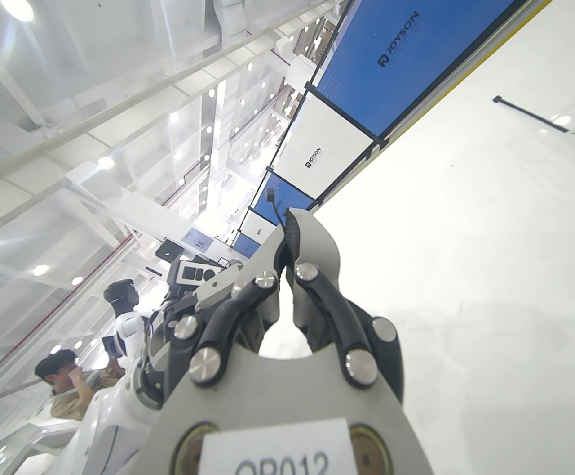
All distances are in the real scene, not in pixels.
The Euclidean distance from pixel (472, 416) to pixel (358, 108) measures 249.4 cm.
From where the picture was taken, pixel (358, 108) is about 212.6 cm away.
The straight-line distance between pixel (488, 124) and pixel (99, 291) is 1075.3 cm.
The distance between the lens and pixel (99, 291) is 749.4 cm.
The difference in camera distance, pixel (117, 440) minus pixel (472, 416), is 8.2 cm.
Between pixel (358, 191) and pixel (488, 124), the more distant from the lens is pixel (358, 191).
